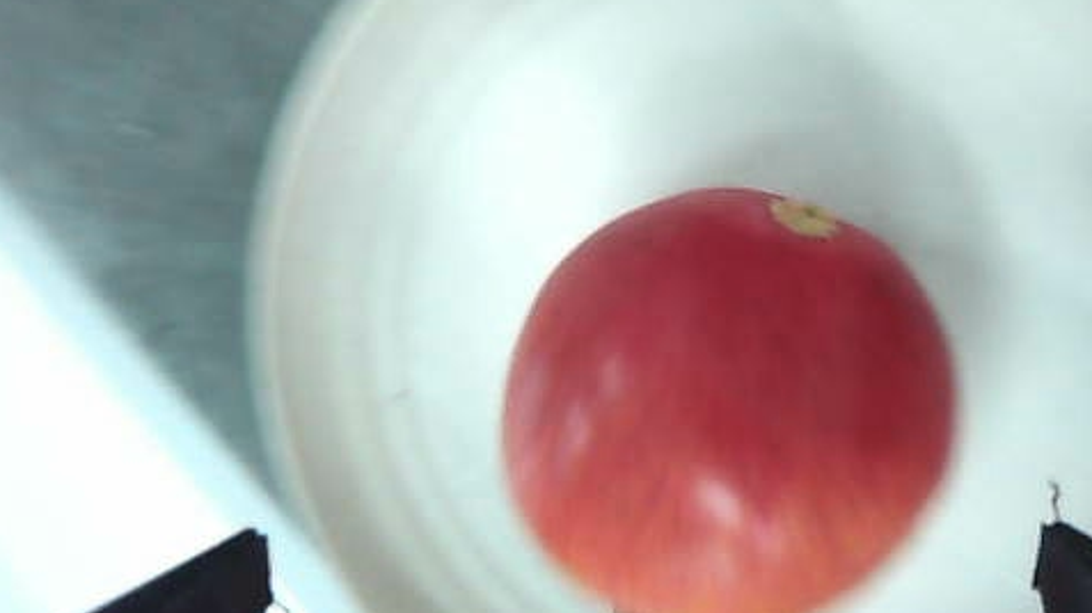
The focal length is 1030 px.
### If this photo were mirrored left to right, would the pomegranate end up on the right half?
No

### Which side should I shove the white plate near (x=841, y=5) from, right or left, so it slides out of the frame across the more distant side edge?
Right

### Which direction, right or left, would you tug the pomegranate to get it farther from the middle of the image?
Right

